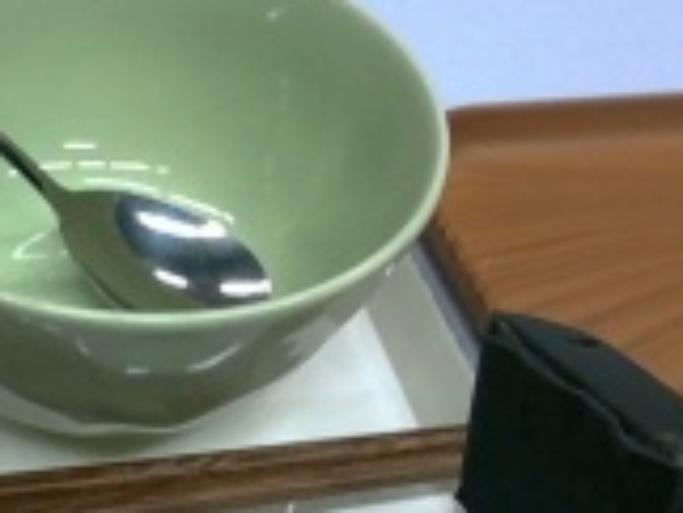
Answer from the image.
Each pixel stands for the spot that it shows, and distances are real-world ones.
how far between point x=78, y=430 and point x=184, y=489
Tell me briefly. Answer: I get 2.8 cm.
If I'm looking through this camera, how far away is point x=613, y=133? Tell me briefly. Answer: Its depth is about 30.9 cm.
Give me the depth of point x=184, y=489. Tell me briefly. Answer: I'd estimate 15.7 cm.
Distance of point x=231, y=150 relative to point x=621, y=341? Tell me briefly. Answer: Best guess: 10.8 cm.
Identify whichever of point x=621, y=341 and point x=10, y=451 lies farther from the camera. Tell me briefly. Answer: It's point x=621, y=341.
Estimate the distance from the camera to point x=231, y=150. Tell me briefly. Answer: It's about 22.7 cm away.
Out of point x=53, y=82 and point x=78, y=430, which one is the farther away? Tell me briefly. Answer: Point x=53, y=82 is deeper.
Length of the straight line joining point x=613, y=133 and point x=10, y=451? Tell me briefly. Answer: About 21.2 cm, straight-line.
